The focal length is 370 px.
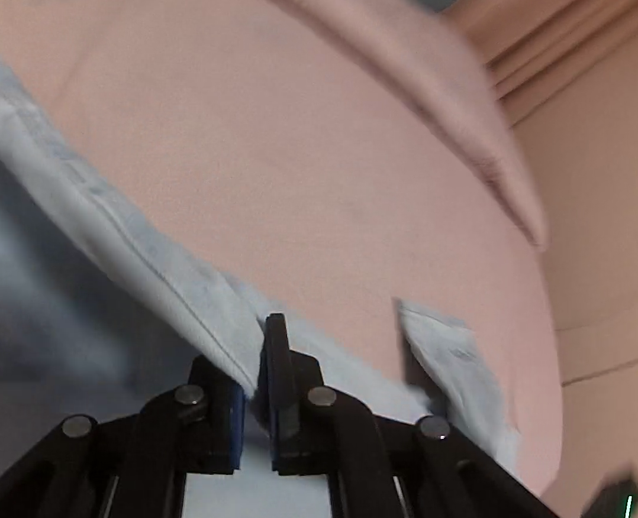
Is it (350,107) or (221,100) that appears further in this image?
(350,107)

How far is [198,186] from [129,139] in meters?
0.064

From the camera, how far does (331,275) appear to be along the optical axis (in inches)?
12.55

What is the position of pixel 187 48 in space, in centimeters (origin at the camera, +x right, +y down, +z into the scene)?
(-13.0, -21.8, 31.2)

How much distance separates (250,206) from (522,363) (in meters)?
0.615

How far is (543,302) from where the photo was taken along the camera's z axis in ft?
3.056

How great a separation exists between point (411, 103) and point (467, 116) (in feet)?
0.608

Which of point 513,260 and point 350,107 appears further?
point 513,260

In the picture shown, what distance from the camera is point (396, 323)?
1.176 ft

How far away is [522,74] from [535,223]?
900mm

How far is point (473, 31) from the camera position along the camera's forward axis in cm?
129.1

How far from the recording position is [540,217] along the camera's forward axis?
3.359 ft

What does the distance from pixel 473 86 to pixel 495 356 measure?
0.981 m

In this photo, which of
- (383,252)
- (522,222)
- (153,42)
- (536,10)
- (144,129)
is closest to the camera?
(144,129)

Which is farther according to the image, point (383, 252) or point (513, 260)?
point (513, 260)

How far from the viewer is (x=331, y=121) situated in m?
0.435

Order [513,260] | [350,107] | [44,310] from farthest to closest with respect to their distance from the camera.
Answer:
[513,260] → [350,107] → [44,310]

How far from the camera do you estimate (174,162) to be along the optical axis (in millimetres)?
250

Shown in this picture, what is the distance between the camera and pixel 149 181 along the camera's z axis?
0.229 meters

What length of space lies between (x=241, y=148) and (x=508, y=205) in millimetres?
864

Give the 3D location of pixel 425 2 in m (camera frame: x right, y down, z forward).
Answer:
(0.500, -1.055, 1.208)

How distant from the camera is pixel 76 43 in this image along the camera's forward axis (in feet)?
0.717

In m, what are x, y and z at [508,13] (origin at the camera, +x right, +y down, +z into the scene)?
(0.914, -1.057, 1.196)
